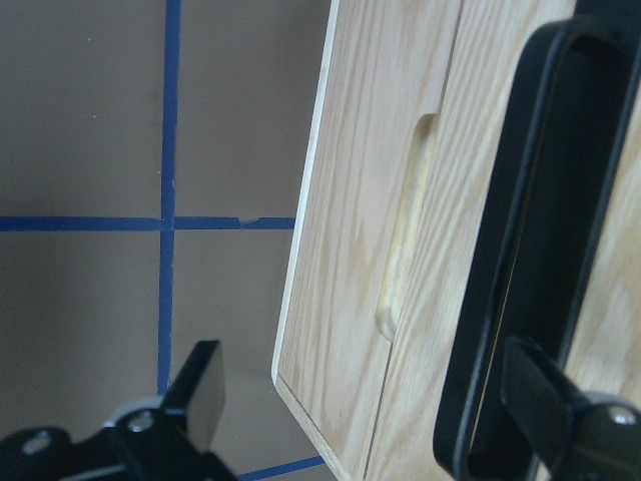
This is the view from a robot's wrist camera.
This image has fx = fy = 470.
nearer item, the point at <386, 416> vs the point at <591, 81>: point at <591, 81>
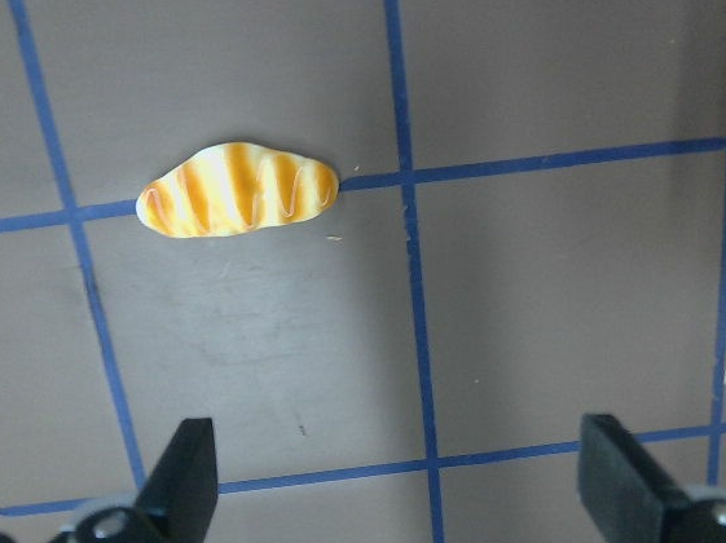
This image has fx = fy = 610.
nearer item, the point at <695, 356> vs the point at <286, 162>: point at <286, 162>
